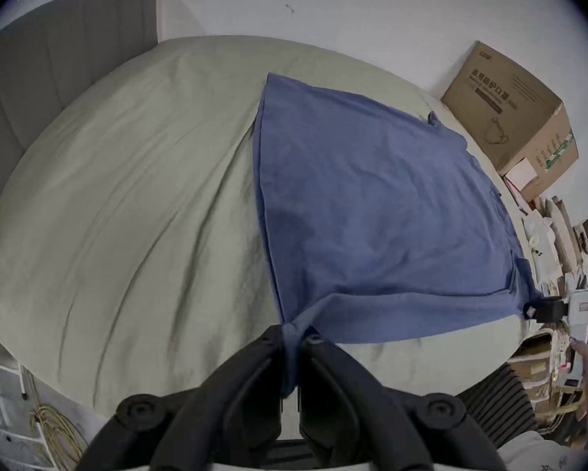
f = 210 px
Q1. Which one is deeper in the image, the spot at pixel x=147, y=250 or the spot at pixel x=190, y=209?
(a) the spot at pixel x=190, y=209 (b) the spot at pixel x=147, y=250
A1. a

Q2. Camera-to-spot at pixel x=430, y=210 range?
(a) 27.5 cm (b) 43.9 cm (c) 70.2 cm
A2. a

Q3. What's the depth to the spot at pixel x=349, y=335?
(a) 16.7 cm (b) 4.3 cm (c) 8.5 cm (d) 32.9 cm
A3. a

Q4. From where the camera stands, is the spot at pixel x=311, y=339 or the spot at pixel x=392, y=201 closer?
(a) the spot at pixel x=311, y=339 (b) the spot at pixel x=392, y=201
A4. a

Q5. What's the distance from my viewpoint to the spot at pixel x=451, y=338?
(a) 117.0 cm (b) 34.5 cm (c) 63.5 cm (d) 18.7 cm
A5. d

